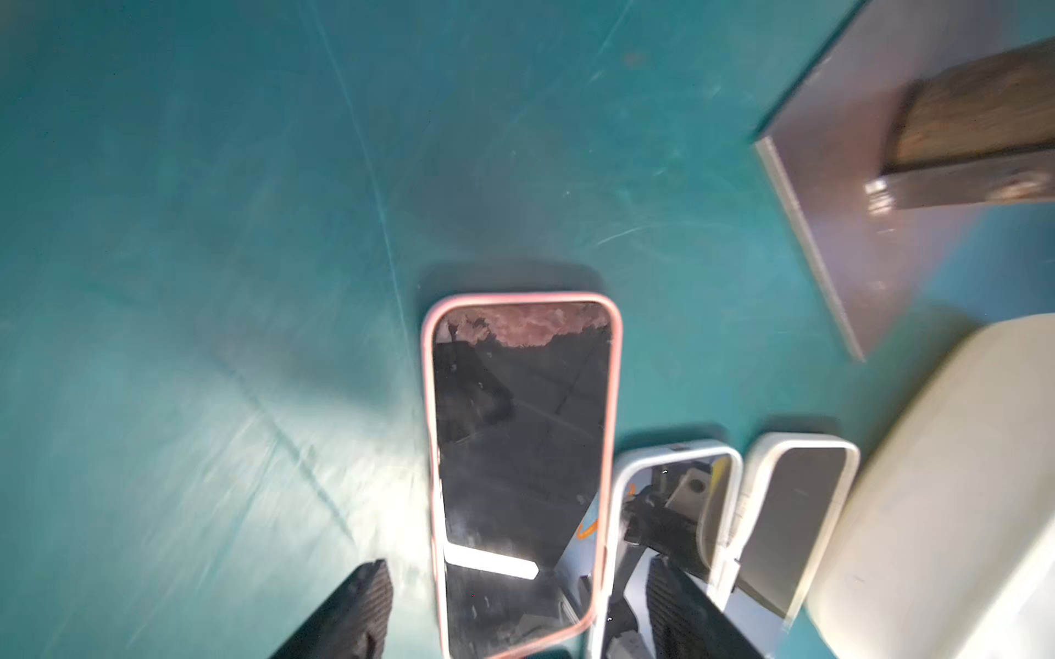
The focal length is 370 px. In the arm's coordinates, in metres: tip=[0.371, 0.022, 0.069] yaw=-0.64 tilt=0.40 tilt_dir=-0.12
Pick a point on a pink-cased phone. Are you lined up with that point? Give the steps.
Pink-cased phone: at (519, 457)
Going straight down, the gripper lands at: (473, 457)
Offset right in the picture ≈ 0.019 m
Offset up in the picture ≈ -0.004 m
Picture right, in the arm's axes = (cos(yaw), sin(yaw)) = (cos(-0.64), sin(-0.64)) = (0.802, -0.597)
Picture up, in the arm's axes = (-sin(yaw), cos(yaw)) = (0.597, 0.802)
Move = offset right · picture right + offset up · picture up = 0.019 · (0.802, -0.597) + (-0.004) · (0.597, 0.802) = (0.013, -0.015) m
Target = tip + move = (0.371, 0.022) + (0.013, -0.015) = (0.384, 0.007) m
Distance to move = √(0.013² + (-0.015)²) = 0.01985 m
Lined up (within 0.02 m)? 0.01985 < 0.02, so yes
